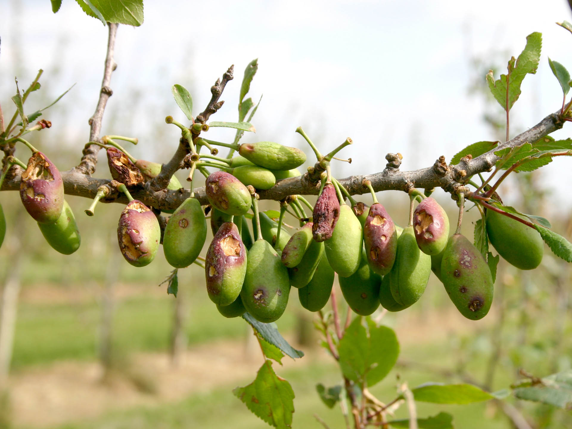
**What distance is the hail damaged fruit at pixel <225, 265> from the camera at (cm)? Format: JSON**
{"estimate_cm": 24}

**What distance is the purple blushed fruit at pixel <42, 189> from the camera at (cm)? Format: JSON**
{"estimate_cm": 24}

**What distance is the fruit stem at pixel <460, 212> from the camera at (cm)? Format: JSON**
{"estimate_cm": 24}

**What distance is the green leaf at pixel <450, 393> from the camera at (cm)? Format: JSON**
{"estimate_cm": 32}

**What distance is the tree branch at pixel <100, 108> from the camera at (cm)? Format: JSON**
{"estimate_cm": 31}

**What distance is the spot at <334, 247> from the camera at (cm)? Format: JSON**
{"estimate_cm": 24}

